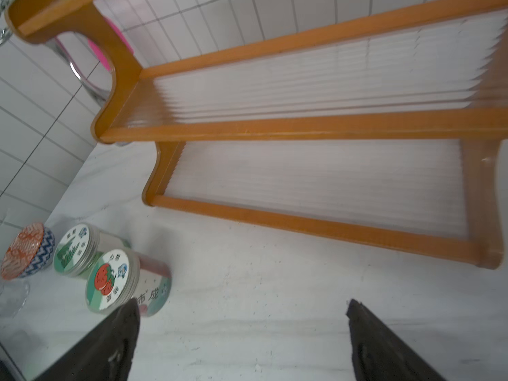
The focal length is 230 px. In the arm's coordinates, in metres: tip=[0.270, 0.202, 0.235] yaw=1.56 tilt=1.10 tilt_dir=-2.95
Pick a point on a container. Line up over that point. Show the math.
Container: pixel (126, 276)
Spot straight below the gripper: (312, 340)
Gap right in the image ≈ -0.219 m
Gap up in the image ≈ 0.066 m
Image right, in the arm's axes = (cos(yaw), sin(yaw)) = (cos(1.56), sin(1.56)) = (0.011, 1.000)
Image up, in the arm's axes = (-sin(yaw), cos(yaw)) = (-1.000, 0.011)
Move = gap right × image right + gap up × image up = -0.219 × (0.011, 1.000) + 0.066 × (-1.000, 0.011) = (-0.068, -0.218) m
Goal = tip + move = (0.270, 0.202) + (-0.068, -0.218) = (0.202, -0.016) m
Length of the move = √((-0.068)² + (-0.218)²) = 0.228 m
Already lined up (within 0.02 m)? 0.228 ≥ 0.02, so no
